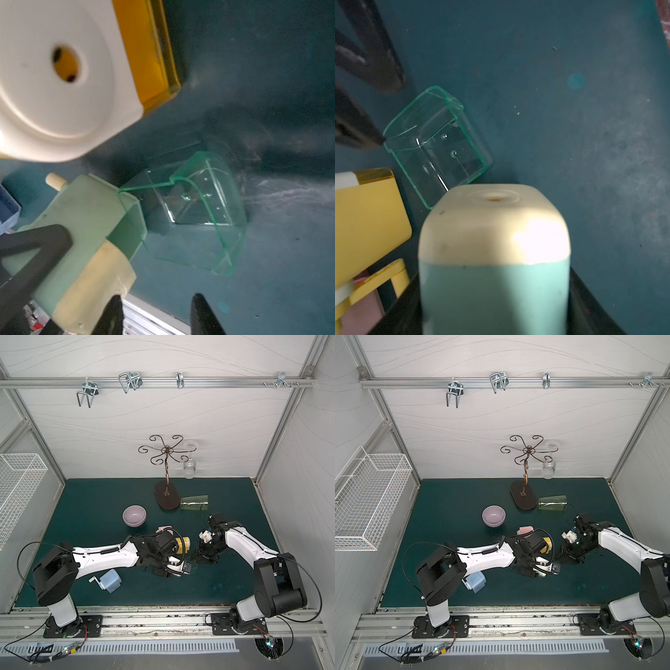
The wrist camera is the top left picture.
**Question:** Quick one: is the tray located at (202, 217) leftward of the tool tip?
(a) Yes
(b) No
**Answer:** (b)

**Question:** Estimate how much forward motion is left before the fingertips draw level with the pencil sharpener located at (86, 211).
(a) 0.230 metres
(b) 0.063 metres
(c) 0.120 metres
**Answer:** (b)

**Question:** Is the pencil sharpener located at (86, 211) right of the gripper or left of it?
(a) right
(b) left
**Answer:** (b)

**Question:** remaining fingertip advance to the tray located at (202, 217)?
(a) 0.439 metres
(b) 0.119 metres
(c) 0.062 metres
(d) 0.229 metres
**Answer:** (c)

